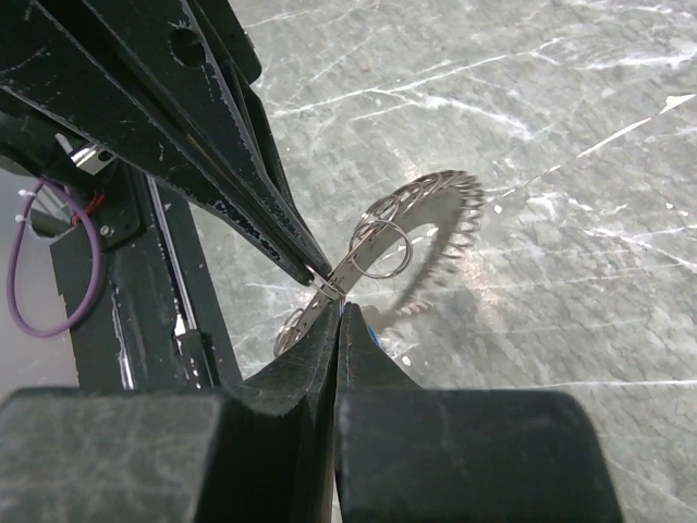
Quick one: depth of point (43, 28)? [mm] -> 89
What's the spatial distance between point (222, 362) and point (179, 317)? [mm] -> 65
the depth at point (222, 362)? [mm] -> 375
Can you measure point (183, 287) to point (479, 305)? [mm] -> 273
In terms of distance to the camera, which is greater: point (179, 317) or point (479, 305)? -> point (179, 317)
